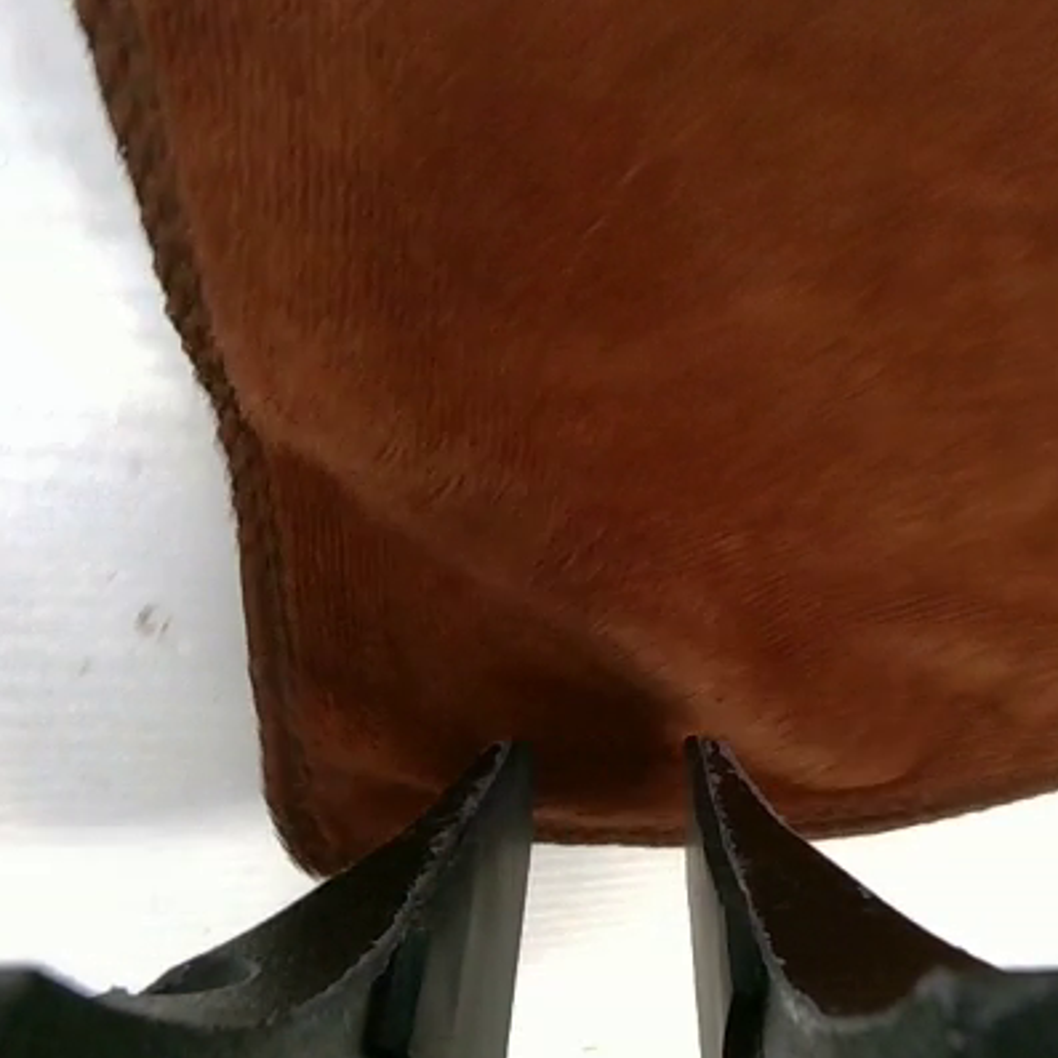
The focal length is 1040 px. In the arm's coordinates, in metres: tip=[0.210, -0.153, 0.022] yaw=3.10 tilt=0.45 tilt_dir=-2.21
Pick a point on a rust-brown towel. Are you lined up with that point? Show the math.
Rust-brown towel: at (926, 369)
Going straight down, the gripper lands at: (597, 717)
Offset right in the image ≈ 0.049 m
Offset up in the image ≈ 0.050 m
Image right, in the arm's axes = (cos(yaw), sin(yaw)) = (cos(3.10), sin(3.10)) = (-0.999, 0.042)
Image up, in the arm's axes = (-sin(yaw), cos(yaw)) = (-0.042, -0.999)
Move = offset right × image right + offset up × image up = 0.049 × (-0.999, 0.042) + 0.050 × (-0.042, -0.999) = (-0.051, -0.048) m
New position = tip + move = (0.210, -0.153) + (-0.051, -0.048) = (0.159, -0.201) m
Length of the move = √((-0.051)² + (-0.048)²) = 0.070 m
Lined up (within 0.02 m)? 0.070 ≥ 0.02, so no
